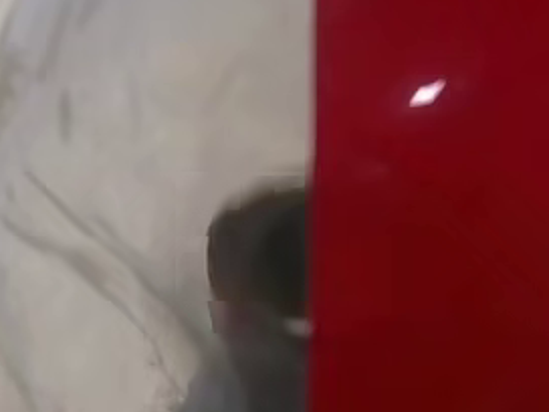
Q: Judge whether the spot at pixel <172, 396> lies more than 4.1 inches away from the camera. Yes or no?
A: Yes
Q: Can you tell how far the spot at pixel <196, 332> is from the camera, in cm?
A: Roughly 20.4 centimetres
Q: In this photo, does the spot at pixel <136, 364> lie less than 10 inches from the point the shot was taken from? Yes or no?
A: Yes
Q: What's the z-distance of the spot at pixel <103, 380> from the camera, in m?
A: Roughly 0.194 metres
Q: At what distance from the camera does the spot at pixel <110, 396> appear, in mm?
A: Roughly 190 millimetres
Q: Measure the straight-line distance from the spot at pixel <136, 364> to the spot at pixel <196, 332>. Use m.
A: Roughly 0.018 metres
